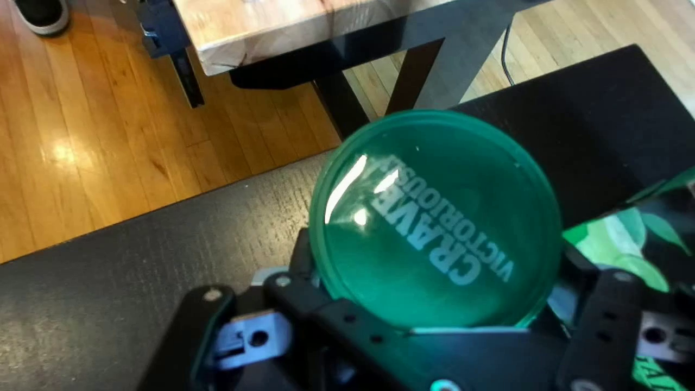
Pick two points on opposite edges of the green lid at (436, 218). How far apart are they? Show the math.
Physical size: about 8.9 cm
Endpoints: (309, 221), (559, 216)
Size in pixels = sqrt((559 - 309)^2 + (221 - 216)^2) = 250 px
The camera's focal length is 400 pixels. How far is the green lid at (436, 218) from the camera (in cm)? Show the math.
Depth = focal length * physical size / size in pixels = 400 * 8.9 / 250 = 14.2 cm
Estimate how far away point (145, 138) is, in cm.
115.7
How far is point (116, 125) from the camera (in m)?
1.16
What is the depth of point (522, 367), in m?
0.09
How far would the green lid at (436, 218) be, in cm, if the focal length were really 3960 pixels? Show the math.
Depth = focal length * physical size / size in pixels = 3960 * 8.9 / 250 = 141.0 cm
